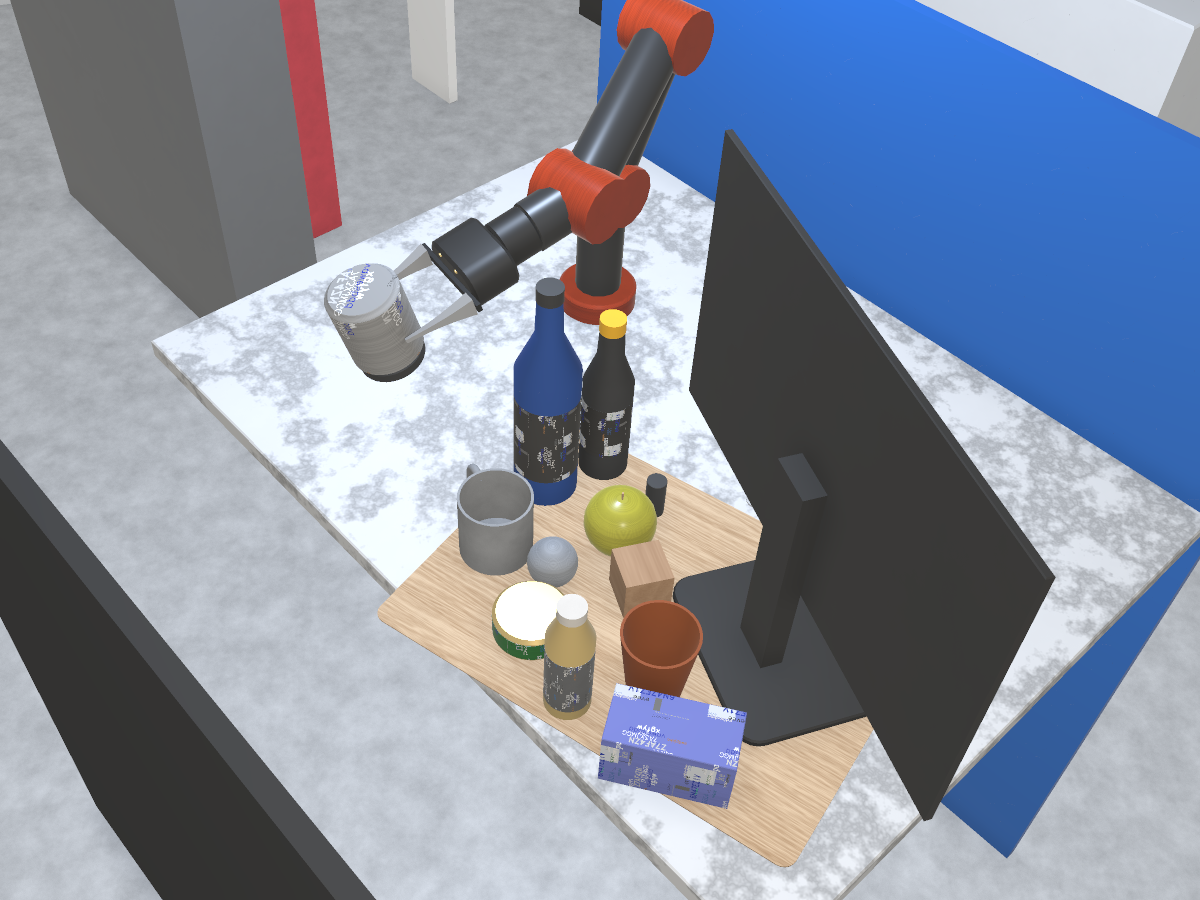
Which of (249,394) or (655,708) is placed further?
(249,394)

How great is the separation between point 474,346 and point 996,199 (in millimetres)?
686

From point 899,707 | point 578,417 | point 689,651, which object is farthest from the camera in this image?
point 578,417

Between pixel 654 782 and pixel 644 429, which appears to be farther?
pixel 644 429

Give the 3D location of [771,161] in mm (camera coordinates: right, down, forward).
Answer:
(244, -411, 1787)

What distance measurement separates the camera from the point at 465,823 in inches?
85.36

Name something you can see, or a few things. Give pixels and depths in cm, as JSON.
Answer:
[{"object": "cup", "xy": [659, 645], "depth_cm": 131.2}, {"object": "bottle", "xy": [569, 659], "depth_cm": 120.7}]

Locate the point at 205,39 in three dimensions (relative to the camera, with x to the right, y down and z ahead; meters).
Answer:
(-0.736, -0.766, 2.343)

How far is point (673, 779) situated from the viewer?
121.0 centimetres

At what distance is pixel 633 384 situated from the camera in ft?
4.690

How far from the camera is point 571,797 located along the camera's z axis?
2211 millimetres

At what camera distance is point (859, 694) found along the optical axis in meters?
1.166

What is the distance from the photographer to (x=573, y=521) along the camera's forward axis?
1469 millimetres

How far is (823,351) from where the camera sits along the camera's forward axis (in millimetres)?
1092

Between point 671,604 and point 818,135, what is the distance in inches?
29.71

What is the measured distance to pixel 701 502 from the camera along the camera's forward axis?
1.499 m

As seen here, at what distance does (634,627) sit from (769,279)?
14.87 inches

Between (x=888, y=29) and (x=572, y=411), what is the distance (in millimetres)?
622
